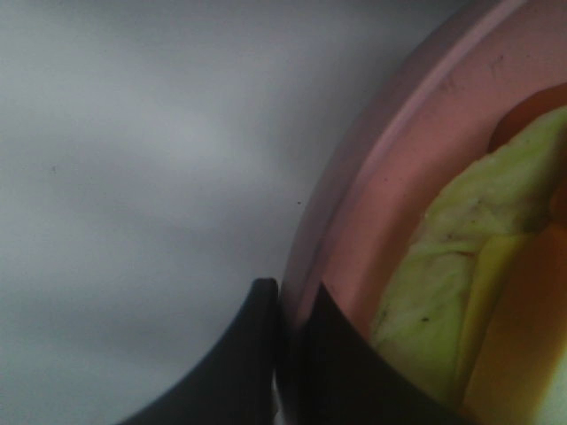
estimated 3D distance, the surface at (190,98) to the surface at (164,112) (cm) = 1.4
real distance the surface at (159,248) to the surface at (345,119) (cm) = 11.9
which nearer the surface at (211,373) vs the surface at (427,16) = surface at (211,373)
